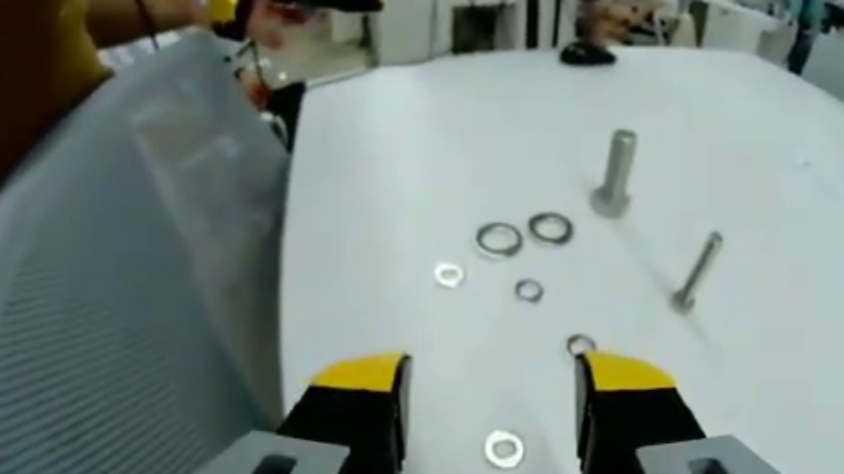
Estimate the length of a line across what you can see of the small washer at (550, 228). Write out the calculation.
Physical span ≈ 3.4 cm
Edges: (528, 228), (573, 228)
Span in the image = 573 - 528 = 45 px
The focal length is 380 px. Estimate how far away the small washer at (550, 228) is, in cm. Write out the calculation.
Depth = focal length · physical span / span in the image = 380 · 3.4 / 45 = 28.7 cm
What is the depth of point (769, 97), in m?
0.55
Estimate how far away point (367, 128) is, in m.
0.41
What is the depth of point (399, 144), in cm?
38.1
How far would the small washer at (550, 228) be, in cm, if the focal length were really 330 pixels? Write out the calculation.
Depth = focal length · physical span / span in the image = 330 · 3.4 / 45 = 24.9 cm
